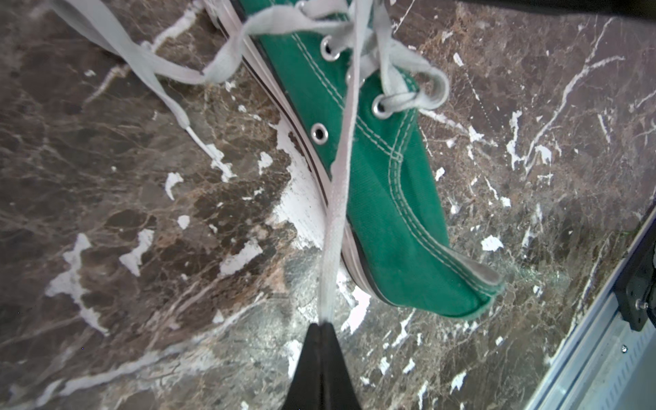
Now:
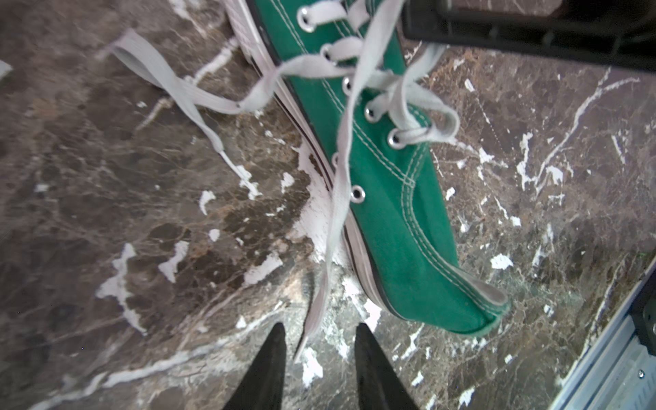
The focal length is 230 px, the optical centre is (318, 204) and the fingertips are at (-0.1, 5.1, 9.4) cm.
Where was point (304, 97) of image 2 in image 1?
[277, 61]
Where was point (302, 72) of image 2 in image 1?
[273, 28]
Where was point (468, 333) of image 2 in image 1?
[461, 316]
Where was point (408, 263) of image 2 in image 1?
[397, 245]
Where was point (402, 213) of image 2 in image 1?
[390, 190]
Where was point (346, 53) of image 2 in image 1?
[325, 8]
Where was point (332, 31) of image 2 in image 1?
out of view
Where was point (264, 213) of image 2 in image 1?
[240, 197]
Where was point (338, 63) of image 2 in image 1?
[315, 19]
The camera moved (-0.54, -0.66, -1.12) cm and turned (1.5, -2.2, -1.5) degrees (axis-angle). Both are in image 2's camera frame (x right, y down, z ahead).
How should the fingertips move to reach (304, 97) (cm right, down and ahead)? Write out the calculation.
Match in image 1: (277, 61)
Lens distortion: small
Without the rotation = (277, 61) rotated by (-1.5, 2.2, 1.5) degrees = (290, 69)
Parallax in y = 69 - 97 = -28 px
Pixels from centre = 69 - 204 = -135 px
Depth = (focal length · move down - pixels from centre · move ahead) / parallax = (230 · (-0.66) - (-135) · (-1.12)) / (-28) = (-151.8 - 151.2) / (-28) = -303 / (-28) = 10.8 cm
Right of the camera ≈ -0.7 cm
Down from the camera ≈ -4.7 cm
From the fingertips = (right, down, depth) - fingertips = (-0.7, -4.7, 10.8) - (-0.1, 5.1, 9.4) = (-0.6, -9.8, 1.4) cm
Would the fingertips close on that exact spot? no
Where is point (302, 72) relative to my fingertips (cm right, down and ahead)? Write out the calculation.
Match in image 1: (273, 28)
Lens distortion: small
Without the rotation = (273, 28) rotated by (-1.5, 2.2, 1.5) degrees = (287, 37)
Parallax in y = 37 - 72 = -35 px
Pixels from centre = 37 - 204 = -167 px
Depth = (focal length · move down - pixels from centre · move ahead) / parallax = (230 · (-0.66) - (-167) · (-1.12)) / (-35) = (-151.8 - 187.04) / (-35) = -338.84 / (-35) = 9.7 cm
Right of the camera ≈ -0.7 cm
Down from the camera ≈ -5.2 cm
From the fingertips = (right, down, depth) - fingertips = (-0.7, -5.2, 9.7) - (-0.1, 5.1, 9.4) = (-0.6, -10.3, 0.3) cm
Would the fingertips close on that exact spot? no
